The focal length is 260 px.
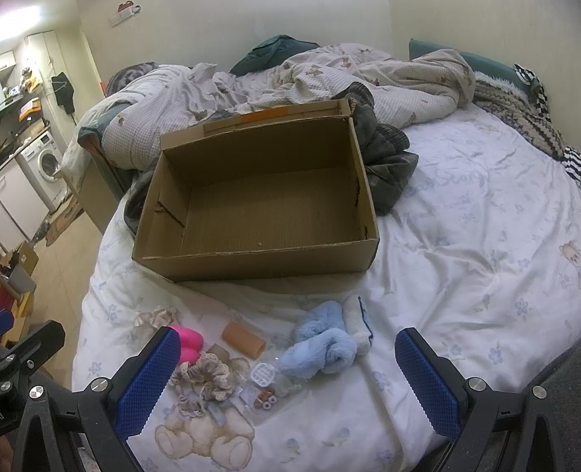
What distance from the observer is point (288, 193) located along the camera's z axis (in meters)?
0.40

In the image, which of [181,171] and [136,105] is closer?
[181,171]

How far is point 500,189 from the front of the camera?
37.9 centimetres

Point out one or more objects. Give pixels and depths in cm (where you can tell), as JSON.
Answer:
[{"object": "small clear packet", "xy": [264, 379]}, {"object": "light blue fluffy scrunchie", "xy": [321, 346], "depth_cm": 20.3}, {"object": "pink squishy toy", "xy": [189, 344], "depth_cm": 25.0}, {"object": "empty open cardboard box", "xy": [250, 266], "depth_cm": 28.8}, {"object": "tan tube", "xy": [243, 337], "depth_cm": 27.0}]

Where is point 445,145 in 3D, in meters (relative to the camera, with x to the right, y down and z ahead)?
(0.375, -0.226, 0.519)

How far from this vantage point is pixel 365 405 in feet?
0.66

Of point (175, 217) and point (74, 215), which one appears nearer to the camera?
point (175, 217)

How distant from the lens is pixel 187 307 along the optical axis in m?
0.31

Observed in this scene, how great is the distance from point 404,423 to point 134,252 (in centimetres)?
35.3

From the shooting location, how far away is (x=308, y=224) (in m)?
0.37

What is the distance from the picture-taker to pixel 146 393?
0.07 metres

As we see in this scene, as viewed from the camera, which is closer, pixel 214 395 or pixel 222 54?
pixel 214 395

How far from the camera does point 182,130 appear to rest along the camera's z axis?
41.9 centimetres

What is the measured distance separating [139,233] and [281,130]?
9.20 inches

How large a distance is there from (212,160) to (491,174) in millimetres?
549

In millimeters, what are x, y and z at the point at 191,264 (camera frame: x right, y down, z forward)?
(-114, 32, 282)

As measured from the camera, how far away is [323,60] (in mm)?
940

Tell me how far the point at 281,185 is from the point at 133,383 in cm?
36.9
